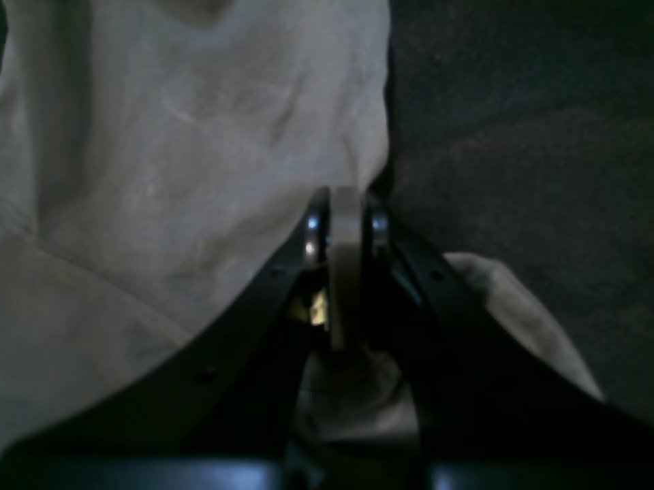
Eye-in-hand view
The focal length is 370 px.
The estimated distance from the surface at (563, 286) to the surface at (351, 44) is 4 inches.
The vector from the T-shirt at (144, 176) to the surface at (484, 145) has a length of 5 inches.
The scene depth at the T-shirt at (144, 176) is 5 inches.
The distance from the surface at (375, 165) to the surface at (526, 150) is 2 inches.
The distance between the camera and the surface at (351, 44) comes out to 5 inches.
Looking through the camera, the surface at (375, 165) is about 5 inches away.
